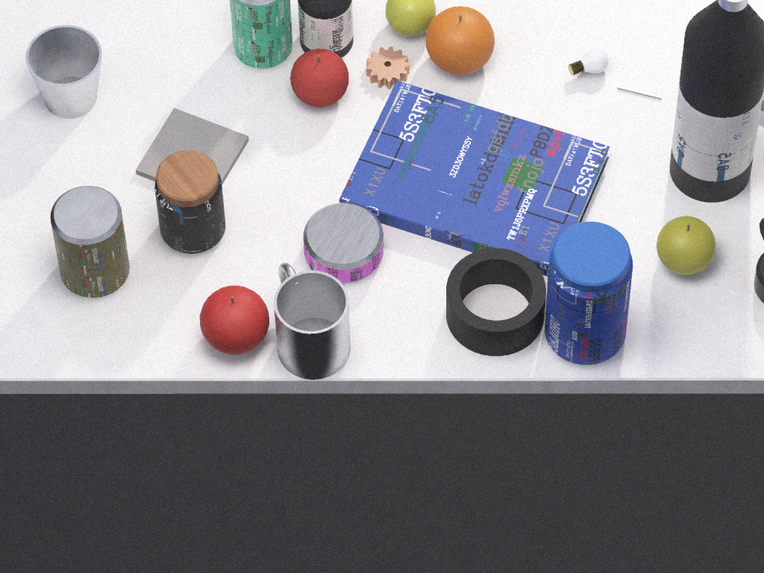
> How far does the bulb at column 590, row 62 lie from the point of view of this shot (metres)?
3.40 meters
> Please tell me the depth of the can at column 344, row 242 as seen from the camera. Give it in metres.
3.26 meters
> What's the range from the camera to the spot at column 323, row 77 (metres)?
3.36 meters
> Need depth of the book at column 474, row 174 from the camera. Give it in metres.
3.32 meters
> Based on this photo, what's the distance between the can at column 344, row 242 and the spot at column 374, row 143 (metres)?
0.14 meters
